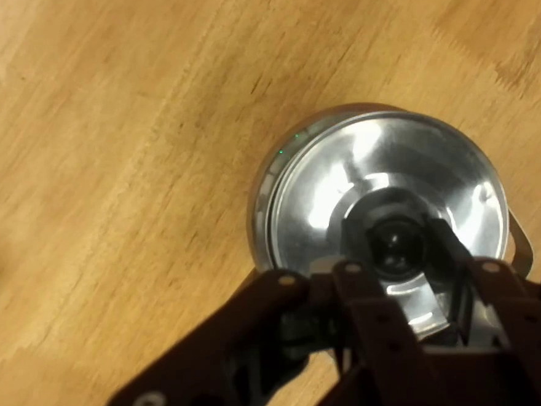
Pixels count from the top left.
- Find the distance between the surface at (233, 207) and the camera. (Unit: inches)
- 10.5 inches
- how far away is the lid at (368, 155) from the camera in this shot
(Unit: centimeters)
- 17.4 centimeters
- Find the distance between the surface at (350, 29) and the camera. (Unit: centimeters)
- 25.2 centimeters
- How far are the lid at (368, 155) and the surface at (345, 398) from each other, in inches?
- 4.3 inches
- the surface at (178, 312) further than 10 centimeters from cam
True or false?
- true
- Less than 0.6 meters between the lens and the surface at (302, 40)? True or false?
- true
